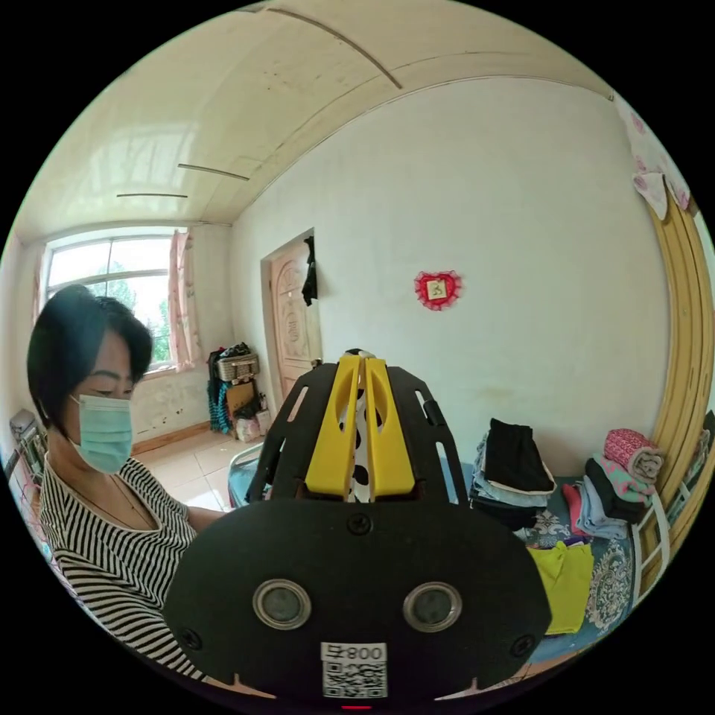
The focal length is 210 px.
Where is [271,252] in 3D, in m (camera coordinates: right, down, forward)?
(-1.005, -1.270, 2.061)

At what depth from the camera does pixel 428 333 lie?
1.218 meters

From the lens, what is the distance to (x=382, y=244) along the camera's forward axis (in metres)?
1.269

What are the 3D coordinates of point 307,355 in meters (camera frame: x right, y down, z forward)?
(-0.525, -0.078, 2.057)

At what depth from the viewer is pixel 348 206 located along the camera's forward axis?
4.445 feet

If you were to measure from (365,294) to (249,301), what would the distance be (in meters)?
1.912

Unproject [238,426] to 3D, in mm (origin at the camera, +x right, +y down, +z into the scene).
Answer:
(-1585, 828, 2392)

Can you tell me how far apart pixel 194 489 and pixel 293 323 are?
7.252 feet

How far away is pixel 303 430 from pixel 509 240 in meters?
1.307

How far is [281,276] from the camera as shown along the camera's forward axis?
2156mm

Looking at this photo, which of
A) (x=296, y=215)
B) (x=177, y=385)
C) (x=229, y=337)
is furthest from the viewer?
(x=229, y=337)

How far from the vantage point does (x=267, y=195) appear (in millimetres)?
1994

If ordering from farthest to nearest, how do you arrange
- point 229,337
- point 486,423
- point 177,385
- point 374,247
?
1. point 229,337
2. point 177,385
3. point 374,247
4. point 486,423

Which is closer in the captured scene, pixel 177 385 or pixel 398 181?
pixel 398 181

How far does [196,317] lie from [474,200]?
11.342ft

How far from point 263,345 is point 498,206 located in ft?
8.700

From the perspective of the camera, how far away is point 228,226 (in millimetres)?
2611

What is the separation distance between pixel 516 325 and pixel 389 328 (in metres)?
0.786

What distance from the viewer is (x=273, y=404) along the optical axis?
2.527 m

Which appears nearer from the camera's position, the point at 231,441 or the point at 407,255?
the point at 407,255

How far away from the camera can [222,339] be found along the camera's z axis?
9.276ft

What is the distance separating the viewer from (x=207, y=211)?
204.7 centimetres

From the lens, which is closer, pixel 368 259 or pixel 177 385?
pixel 368 259
